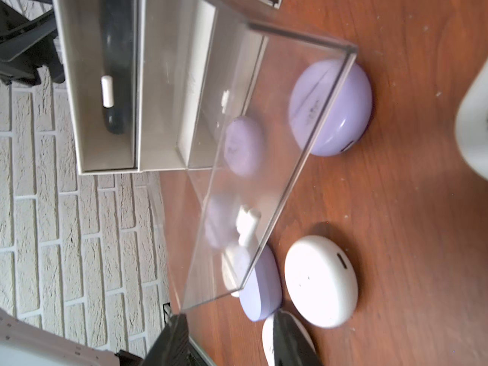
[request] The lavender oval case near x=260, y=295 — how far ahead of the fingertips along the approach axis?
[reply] 72 mm.
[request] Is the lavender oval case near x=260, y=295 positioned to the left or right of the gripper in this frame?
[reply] Right.
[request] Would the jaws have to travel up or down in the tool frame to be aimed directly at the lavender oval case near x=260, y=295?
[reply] Down.
